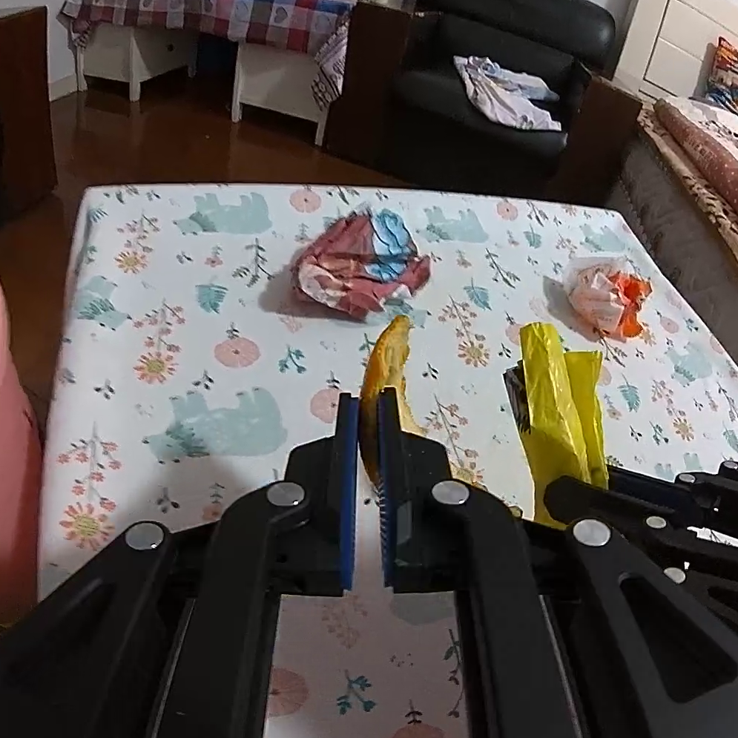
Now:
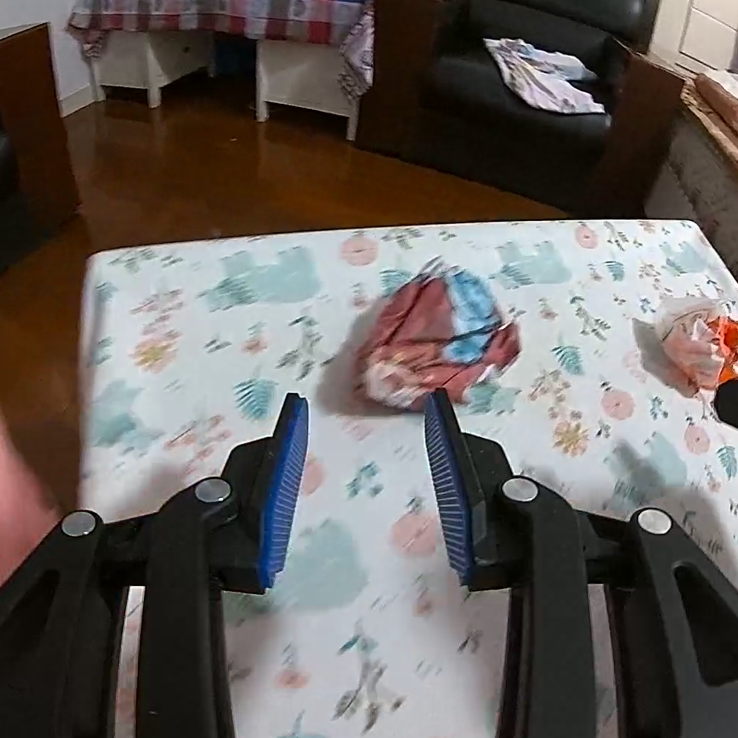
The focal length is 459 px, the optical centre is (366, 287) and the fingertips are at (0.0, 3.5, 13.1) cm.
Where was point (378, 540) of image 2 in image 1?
[300, 406]
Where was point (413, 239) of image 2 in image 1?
[351, 196]
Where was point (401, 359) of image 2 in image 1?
[327, 268]
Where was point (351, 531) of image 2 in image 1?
[276, 398]
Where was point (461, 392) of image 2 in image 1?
[377, 301]
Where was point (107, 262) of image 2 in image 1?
[99, 193]
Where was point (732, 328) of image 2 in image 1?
[633, 284]
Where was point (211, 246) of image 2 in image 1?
[185, 188]
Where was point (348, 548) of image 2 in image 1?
[273, 410]
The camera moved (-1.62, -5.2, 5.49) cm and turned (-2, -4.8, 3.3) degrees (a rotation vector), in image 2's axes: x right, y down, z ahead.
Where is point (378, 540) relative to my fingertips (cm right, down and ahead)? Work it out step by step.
In image 1: (300, 406)
Lens distortion: too large to triangulate
Depth by eye ≈ 16.8 cm
Right of the camera ≈ 0.5 cm
Down from the camera ≈ 10.4 cm
From the fingertips = (right, down, depth) - fingertips = (0.5, 10.4, 16.8) - (0.0, 3.5, 13.1) = (0.5, 6.9, 3.7) cm
Is that point where the fingertips would close? no
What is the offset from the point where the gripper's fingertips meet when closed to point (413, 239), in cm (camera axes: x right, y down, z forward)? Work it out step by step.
In image 1: (351, 196)
Lens distortion: small
With the camera's turn undone = (351, 196) rotated by (2, 4.8, -3.3) degrees = (384, 179)
Disparity in y = 179 - 239 = -60 px
Pixels from centre = 179 - 287 = -108 px
Depth = (focal length · move down - pixels from centre · move ahead) / disparity = (459 · (-5.2) - (-108) · 5.49) / (-60) = (-2386.8 - (-592.92)) / (-60) = -1793.88 / (-60) = 29.9 cm
Right of the camera = (x - centre x) · depth / focal length = (413 - 366) · 29.9 / 459 = 3.1 cm
Down from the camera = (y - centre y) · depth / focal length = (239 - 287) · 29.9 / 459 = -3.1 cm
From the fingertips = (right, down, depth) - fingertips = (3.1, -3.1, 29.9) - (0.0, 3.5, 13.1) = (3.1, -6.6, 16.8) cm
Is that point where the fingertips would close? no
